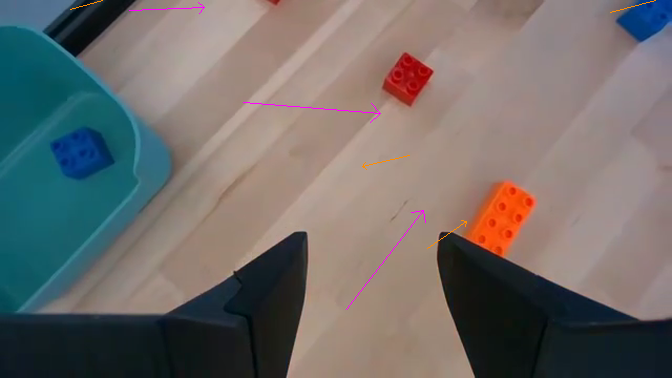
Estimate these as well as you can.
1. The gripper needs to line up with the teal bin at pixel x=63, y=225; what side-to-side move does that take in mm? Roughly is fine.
left 249 mm
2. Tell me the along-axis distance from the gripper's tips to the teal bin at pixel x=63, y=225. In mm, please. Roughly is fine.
166 mm
